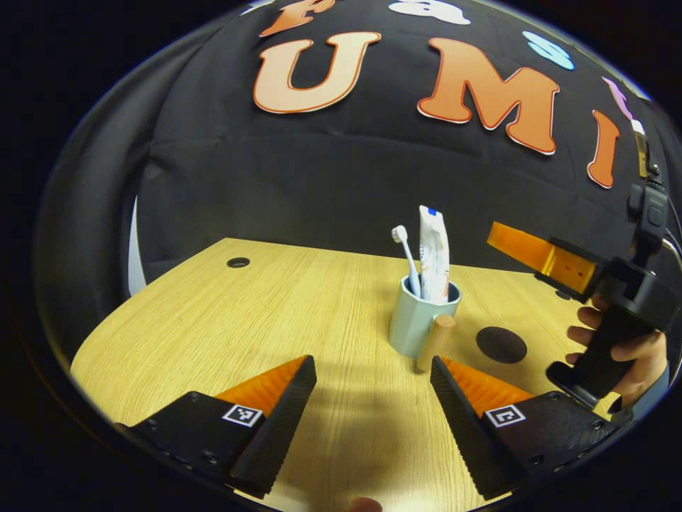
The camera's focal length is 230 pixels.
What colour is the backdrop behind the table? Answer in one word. Black
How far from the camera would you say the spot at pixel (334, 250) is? ~60.5 cm
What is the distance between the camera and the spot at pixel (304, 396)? ~11.0 cm
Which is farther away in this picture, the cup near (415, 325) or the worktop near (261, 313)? The worktop
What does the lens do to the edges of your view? It's a wide fisheye view, with the edges curved and fading to black.
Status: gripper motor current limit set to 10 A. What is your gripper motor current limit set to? 10 A
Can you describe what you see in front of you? I see a light wooden table with a cup on it holding a toothbrush and a tube. A person's hand holds a black and orange gripper on the right, and my own gripper's fingers are at the bottom of the view. Behind the table is a dark cloth backdrop with large decorative letters on it.
